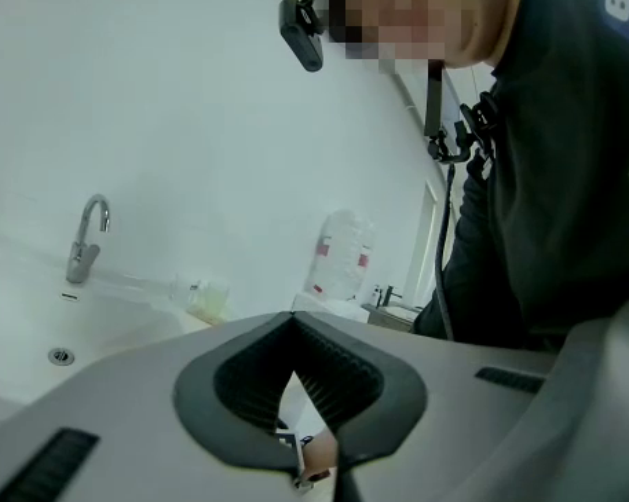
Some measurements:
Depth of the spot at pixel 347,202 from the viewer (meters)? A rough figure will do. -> 1.30 meters
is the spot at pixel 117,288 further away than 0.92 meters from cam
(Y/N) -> N
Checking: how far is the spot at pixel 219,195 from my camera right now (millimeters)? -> 698 millimeters
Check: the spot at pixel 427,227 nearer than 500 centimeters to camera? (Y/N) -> Y
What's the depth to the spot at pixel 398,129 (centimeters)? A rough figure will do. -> 167 centimeters
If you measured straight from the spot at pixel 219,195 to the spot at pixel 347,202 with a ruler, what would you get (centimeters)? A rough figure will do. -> 83 centimeters
